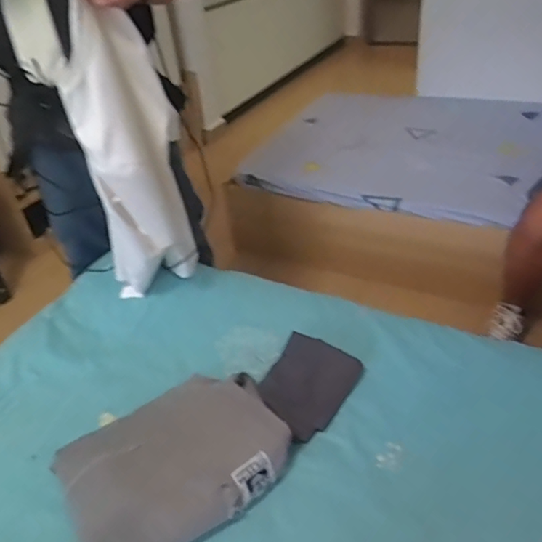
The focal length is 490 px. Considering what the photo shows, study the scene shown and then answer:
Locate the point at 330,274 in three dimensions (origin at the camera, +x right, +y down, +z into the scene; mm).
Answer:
(264, 13, 2140)

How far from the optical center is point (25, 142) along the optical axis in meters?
1.239

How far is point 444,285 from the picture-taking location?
1.897 metres

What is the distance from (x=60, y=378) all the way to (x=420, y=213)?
132.6 cm

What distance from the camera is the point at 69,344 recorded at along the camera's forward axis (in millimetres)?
1214

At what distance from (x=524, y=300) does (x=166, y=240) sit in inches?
53.28

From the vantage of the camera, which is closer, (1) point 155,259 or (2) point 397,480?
(2) point 397,480

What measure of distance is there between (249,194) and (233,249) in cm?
28.7

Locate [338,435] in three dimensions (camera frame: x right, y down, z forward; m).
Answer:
(0.126, 0.307, 0.921)

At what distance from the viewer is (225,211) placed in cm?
228.8

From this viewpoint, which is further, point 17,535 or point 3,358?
point 3,358

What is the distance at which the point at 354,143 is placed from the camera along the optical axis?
220.4 cm

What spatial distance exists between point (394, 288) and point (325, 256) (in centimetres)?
32.0

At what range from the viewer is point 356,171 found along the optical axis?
2.255 m

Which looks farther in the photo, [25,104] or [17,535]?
[25,104]

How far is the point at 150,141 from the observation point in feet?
3.505

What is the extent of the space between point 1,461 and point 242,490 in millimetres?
486

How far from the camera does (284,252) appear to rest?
2.206m

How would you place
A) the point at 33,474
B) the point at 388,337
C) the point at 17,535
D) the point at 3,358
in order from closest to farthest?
1. the point at 17,535
2. the point at 33,474
3. the point at 388,337
4. the point at 3,358

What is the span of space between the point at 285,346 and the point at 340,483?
0.979 feet

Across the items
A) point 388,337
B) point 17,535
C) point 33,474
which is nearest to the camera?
point 17,535

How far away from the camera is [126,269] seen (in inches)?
49.65

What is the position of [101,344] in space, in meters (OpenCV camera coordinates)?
(-0.413, 0.177, 1.200)
